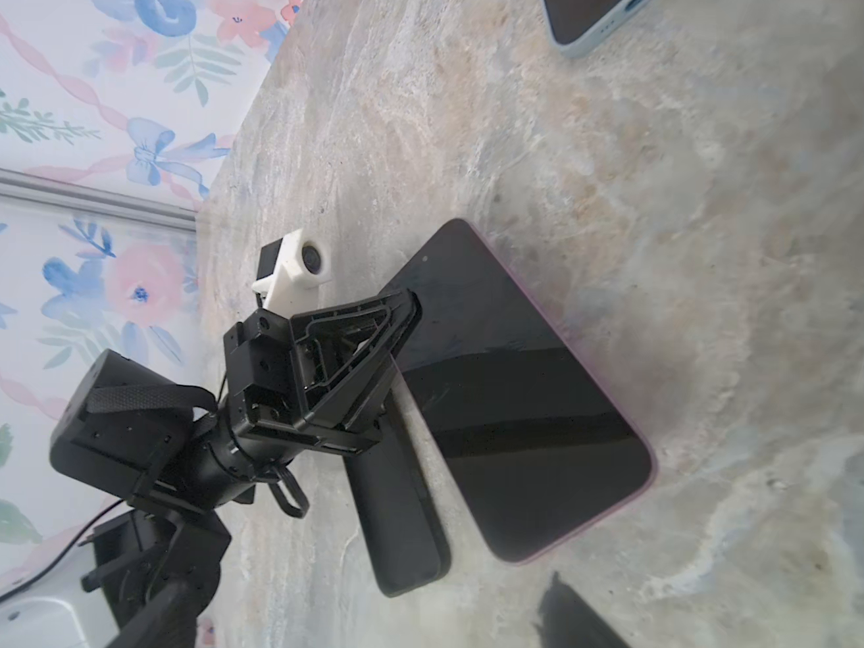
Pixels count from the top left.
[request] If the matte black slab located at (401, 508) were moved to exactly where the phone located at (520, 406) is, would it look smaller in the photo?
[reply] no
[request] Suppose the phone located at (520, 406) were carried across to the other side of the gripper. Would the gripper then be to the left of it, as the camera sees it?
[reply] no
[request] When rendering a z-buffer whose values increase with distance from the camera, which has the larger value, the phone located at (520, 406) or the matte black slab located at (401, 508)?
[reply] the matte black slab
